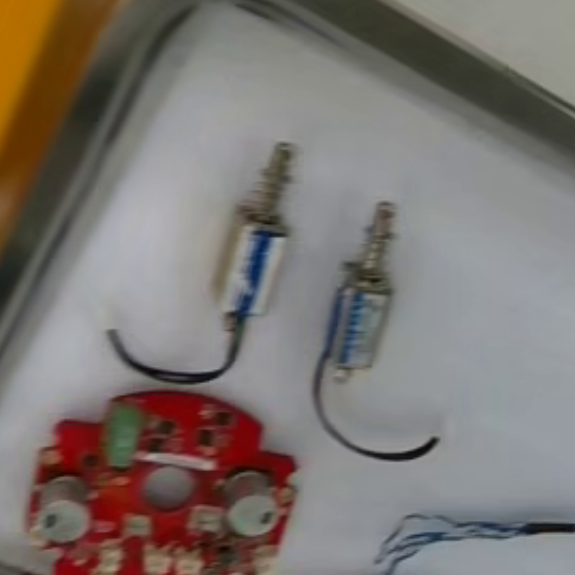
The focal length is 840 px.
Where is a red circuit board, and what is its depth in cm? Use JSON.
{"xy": [152, 503], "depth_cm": 29.4}
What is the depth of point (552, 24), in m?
0.241
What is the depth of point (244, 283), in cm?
25.0
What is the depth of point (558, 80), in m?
0.248
